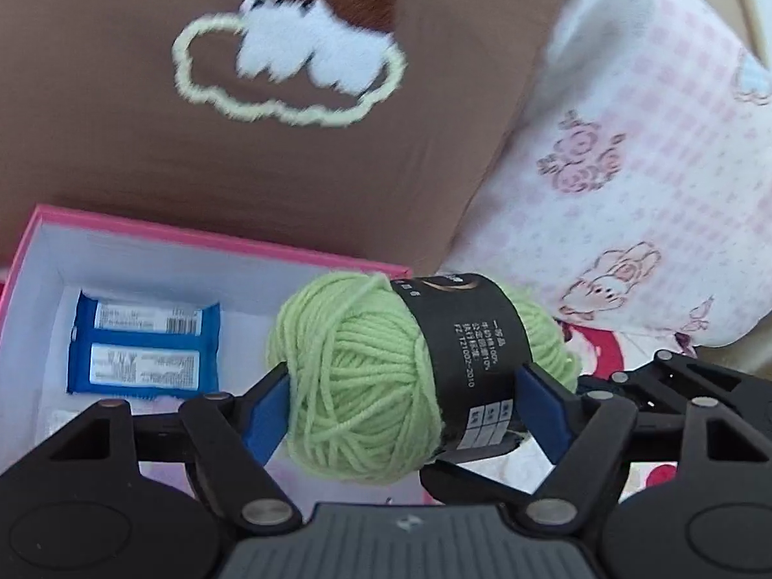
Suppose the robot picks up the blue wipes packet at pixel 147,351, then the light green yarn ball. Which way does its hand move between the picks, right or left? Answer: right
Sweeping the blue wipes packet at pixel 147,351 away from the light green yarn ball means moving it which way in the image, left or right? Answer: left
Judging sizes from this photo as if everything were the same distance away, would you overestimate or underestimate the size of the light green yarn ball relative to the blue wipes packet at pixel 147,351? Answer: overestimate
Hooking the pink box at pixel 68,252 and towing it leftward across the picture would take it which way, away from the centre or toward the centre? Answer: away from the centre
